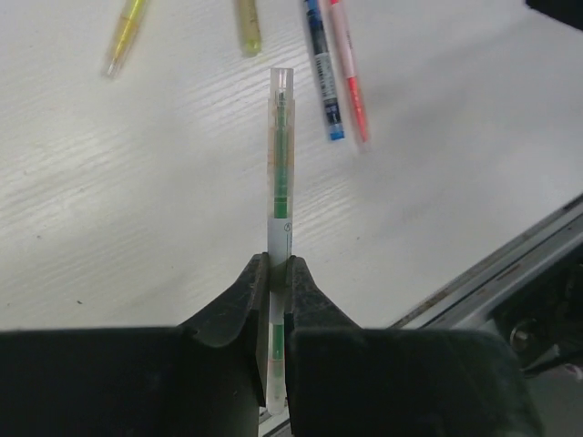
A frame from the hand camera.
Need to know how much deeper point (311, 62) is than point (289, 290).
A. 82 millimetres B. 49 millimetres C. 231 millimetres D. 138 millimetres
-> D
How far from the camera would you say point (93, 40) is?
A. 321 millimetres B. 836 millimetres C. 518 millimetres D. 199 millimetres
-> D
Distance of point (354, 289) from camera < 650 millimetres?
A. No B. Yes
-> B
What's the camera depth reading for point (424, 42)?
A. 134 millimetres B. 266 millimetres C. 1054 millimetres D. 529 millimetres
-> B
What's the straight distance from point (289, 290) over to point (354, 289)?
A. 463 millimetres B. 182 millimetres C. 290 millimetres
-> B
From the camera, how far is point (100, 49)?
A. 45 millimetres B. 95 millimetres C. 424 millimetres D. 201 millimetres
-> D
